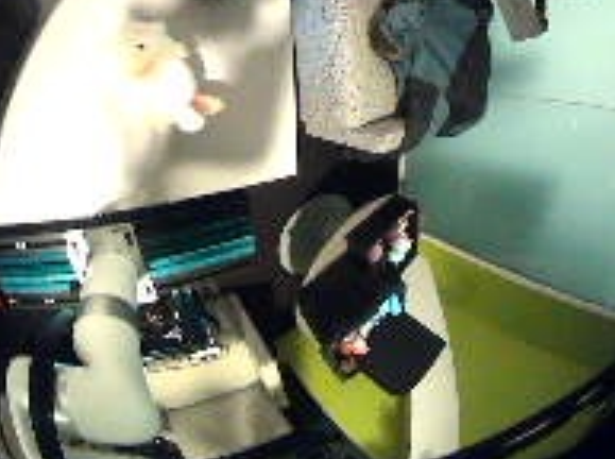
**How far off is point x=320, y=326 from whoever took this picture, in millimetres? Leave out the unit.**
948

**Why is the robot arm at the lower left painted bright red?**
It isn't red; it's whitish.

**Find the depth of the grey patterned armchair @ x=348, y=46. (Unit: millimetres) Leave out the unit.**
712

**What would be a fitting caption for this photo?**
A pale robot arm stands in a room with a bright white tabletop and a lime green area of floor.

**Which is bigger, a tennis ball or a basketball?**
A basketball.

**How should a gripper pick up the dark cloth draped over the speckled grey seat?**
Pinch a fold of the fabric and lift it slowly so that it doesn't snag or drag.

